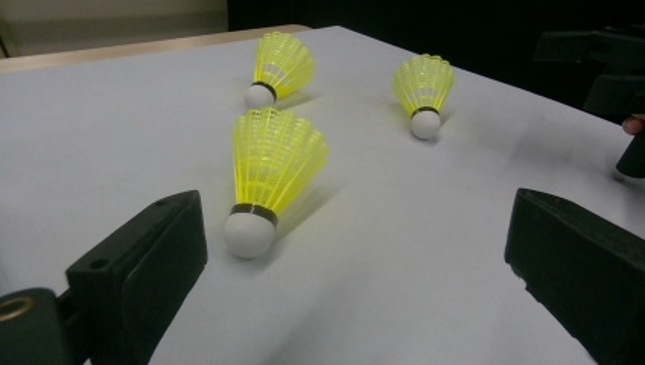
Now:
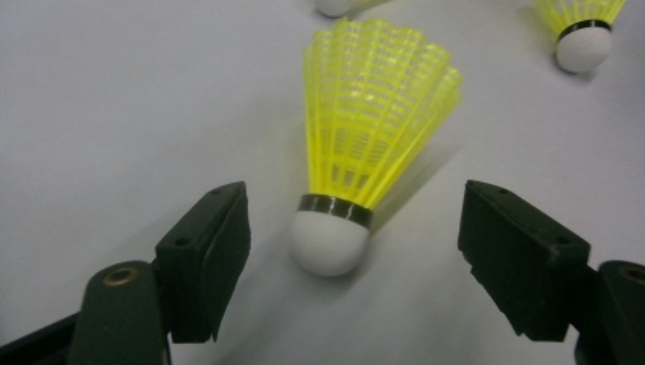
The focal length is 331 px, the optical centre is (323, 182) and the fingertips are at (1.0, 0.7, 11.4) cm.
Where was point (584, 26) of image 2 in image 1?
[422, 110]
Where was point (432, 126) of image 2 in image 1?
[310, 165]
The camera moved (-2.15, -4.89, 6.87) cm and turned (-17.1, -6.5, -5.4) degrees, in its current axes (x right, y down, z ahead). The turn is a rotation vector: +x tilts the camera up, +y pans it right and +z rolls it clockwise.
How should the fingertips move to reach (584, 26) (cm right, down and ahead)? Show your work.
In image 1: (422, 110)
Lens distortion: small
Without the rotation = (422, 110) rotated by (17.1, 6.5, 5.4) degrees = (492, 3)
Shift in x = 492 - 584 = -92 px
Pixels from centre = 492 - 323 = 169 px
Depth = (focal length * move right - pixels from centre * move ahead) / shift = (331 * (-2.15) - 169 * 6.87) / (-92) = (-711.65 - 1161.03) / (-92) = -1872.68 / (-92) = 20.4 cm
Right of the camera ~ 16.3 cm
Down from the camera ~ -9.7 cm
Offset = (right, down, depth) - fingertips = (16.3, -9.7, 20.4) - (1.0, 0.7, 11.4) = (15.3, -10.4, 9.0) cm
Would the fingertips close on that exact spot? no
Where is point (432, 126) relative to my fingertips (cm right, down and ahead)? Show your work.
In image 1: (310, 165)
Lens distortion: small
Without the rotation = (310, 165) rotated by (17.1, 6.5, 5.4) degrees = (355, 62)
Shift in x = 355 - 432 = -77 px
Pixels from centre = 355 - 323 = 32 px
Depth = (focal length * move right - pixels from centre * move ahead) / shift = (331 * (-2.15) - 32 * 6.87) / (-77) = (-711.65 - 219.84) / (-77) = -931.49 / (-77) = 12.1 cm
Right of the camera = (x - centre x) * depth / focal length = (432 - 323) * 12.1 / 331 = 4.0 cm
Down from the camera = (y - centre y) * depth / focal length = (126 - 182) * 12.1 / 331 = -2.0 cm
Offset = (right, down, depth) - fingertips = (4.0, -2.0, 12.1) - (1.0, 0.7, 11.4) = (3.0, -2.7, 0.7) cm
Would the fingertips close on that exact spot? no
